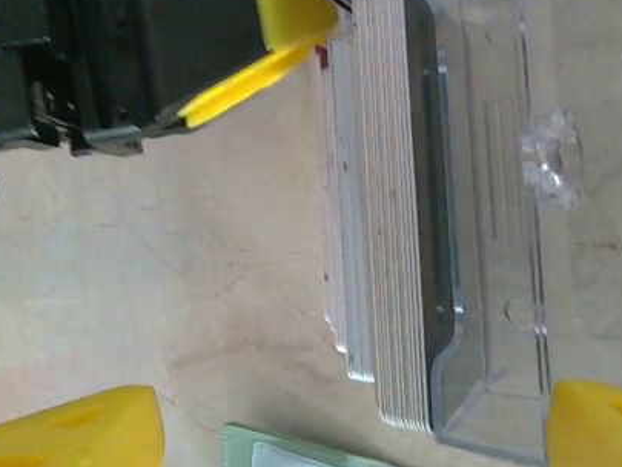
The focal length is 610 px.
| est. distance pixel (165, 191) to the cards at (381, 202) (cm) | 20.4 |
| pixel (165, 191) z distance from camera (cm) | 32.5 |
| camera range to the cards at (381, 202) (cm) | 14.5 |
